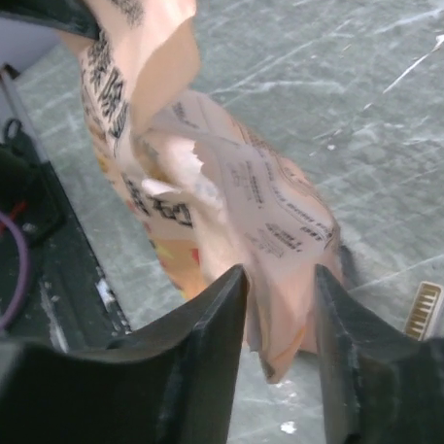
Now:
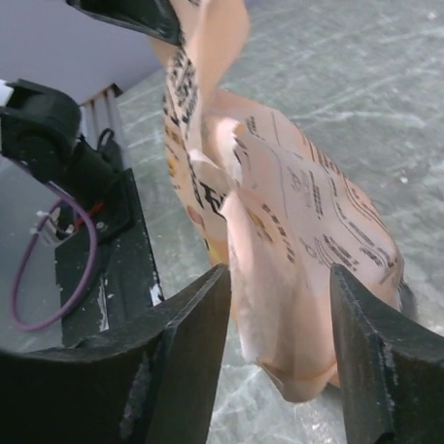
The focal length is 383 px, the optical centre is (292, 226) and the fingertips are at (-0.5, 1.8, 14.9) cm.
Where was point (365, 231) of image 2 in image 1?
[303, 209]
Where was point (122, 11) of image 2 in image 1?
[23, 2]
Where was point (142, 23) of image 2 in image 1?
[49, 17]
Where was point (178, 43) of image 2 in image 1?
[96, 37]
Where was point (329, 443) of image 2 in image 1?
[294, 397]
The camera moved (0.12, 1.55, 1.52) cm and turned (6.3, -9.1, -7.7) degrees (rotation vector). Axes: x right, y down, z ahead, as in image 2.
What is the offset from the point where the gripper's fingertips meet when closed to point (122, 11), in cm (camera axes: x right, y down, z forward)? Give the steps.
Same point in image 1: (23, 2)
Lens distortion: small
With the camera's turn undone = (23, 2) rotated by (-6.3, 9.1, 7.7) degrees = (141, 46)
Disparity in y = 46 - 11 = 35 px
Pixels from centre = 46 - 226 = -180 px
Depth = (focal length * move down - pixels from centre * move ahead) / disparity = (383 * 1.55 - (-180) * 1.52) / 35 = (593.65 - (-273.6)) / 35 = 867.25 / 35 = 24.8 cm
Right of the camera ≈ -11.2 cm
Down from the camera ≈ -14.1 cm
Offset = (right, down, depth) - fingertips = (-11.2, -14.1, 24.8) - (-0.5, 1.8, 14.9) = (-10.7, -15.9, 9.9) cm
Between the fingers? no
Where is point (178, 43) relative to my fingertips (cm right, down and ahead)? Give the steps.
Same point in image 1: (96, 37)
Lens distortion: small
With the camera's turn undone = (96, 37) rotated by (-6.3, 9.1, 7.7) degrees = (196, 78)
Disparity in y = 78 - 43 = 35 px
Pixels from centre = 78 - 226 = -148 px
Depth = (focal length * move down - pixels from centre * move ahead) / disparity = (383 * 1.55 - (-148) * 1.52) / 35 = (593.65 - (-224.96)) / 35 = 818.61 / 35 = 23.4 cm
Right of the camera ≈ -7.1 cm
Down from the camera ≈ -11.3 cm
Offset = (right, down, depth) - fingertips = (-7.1, -11.3, 23.4) - (-0.5, 1.8, 14.9) = (-6.6, -13.1, 8.5) cm
Between the fingers? no
